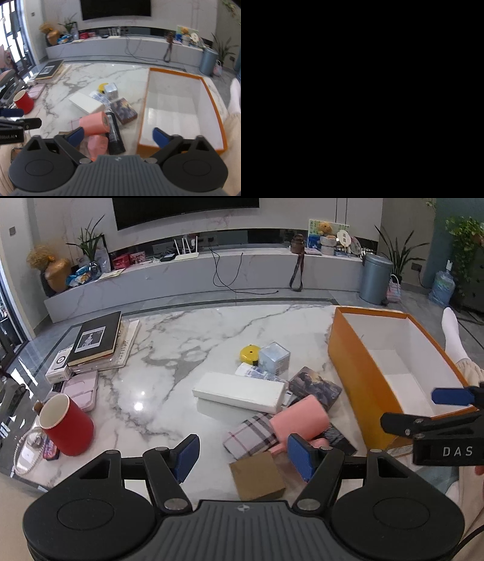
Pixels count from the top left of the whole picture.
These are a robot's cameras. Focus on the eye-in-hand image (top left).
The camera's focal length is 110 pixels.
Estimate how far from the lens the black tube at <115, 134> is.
About 298 mm.
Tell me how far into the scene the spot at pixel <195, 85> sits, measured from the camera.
About 367 mm.
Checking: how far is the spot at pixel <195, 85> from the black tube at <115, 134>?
About 353 mm.
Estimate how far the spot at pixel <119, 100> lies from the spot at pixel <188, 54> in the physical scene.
About 1665 mm.
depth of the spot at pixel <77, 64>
About 732 mm.
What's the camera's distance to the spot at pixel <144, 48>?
About 1598 mm.
